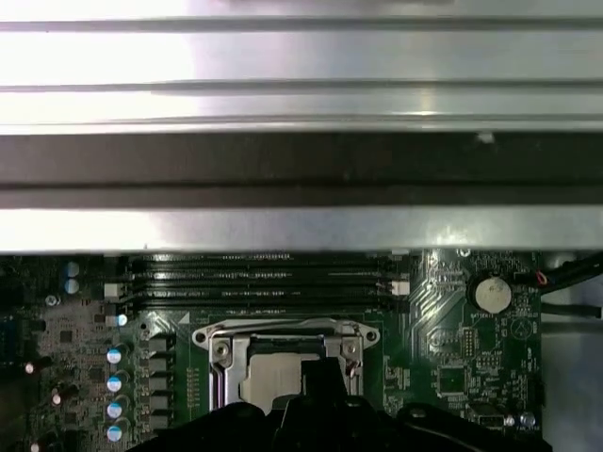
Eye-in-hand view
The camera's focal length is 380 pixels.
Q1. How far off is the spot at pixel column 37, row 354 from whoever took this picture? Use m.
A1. roughly 0.204 m

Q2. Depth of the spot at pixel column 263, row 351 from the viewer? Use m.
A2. roughly 0.201 m

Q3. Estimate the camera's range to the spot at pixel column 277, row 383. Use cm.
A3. roughly 19.8 cm

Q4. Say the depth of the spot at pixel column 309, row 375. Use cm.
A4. roughly 13.0 cm

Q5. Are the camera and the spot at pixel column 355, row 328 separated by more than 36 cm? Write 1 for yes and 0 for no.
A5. 0

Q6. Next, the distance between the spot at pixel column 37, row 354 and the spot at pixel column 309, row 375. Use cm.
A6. roughly 16.7 cm

